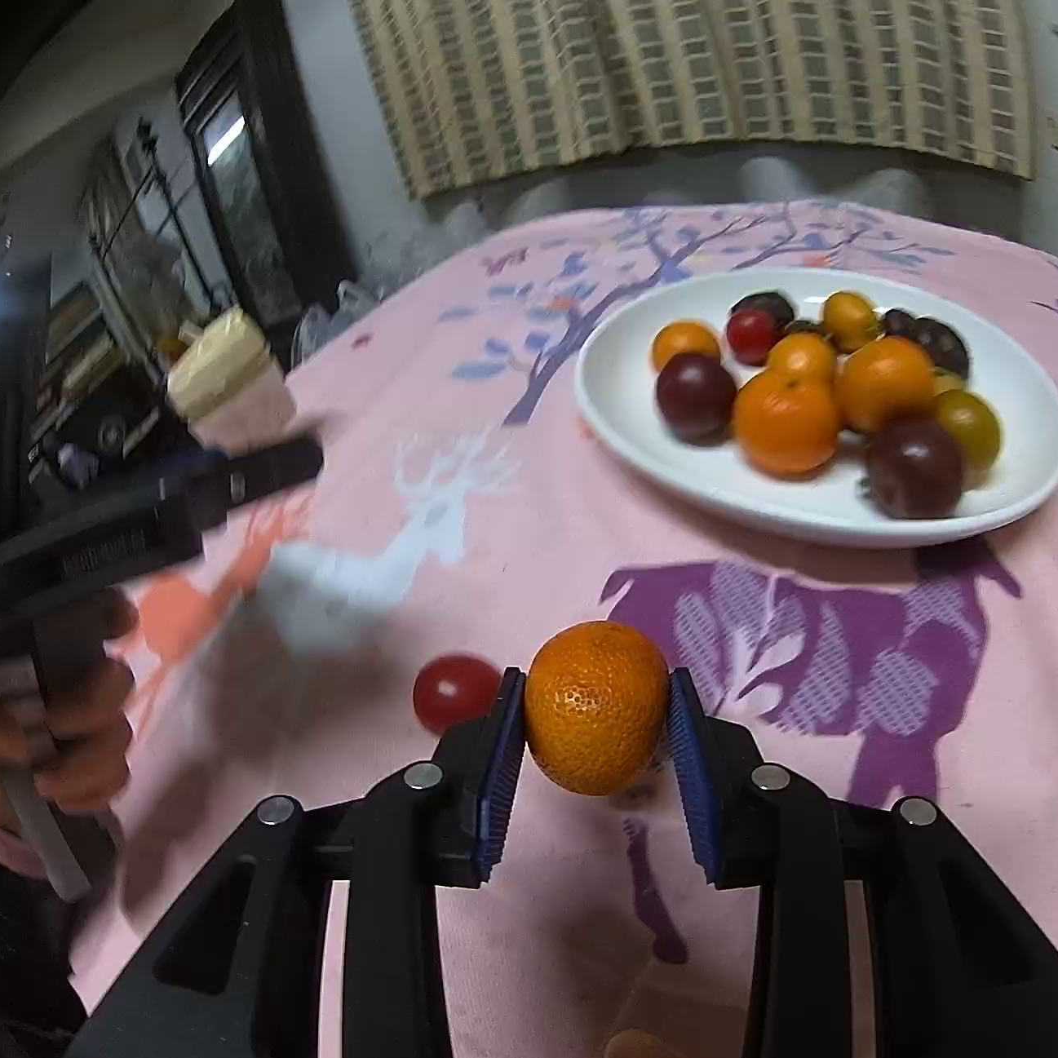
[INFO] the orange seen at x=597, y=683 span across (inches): 1.3
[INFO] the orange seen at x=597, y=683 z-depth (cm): 10.5
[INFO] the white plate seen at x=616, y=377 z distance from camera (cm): 25.3
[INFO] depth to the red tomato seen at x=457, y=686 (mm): 144
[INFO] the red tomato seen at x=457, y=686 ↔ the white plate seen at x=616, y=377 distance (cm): 18.0
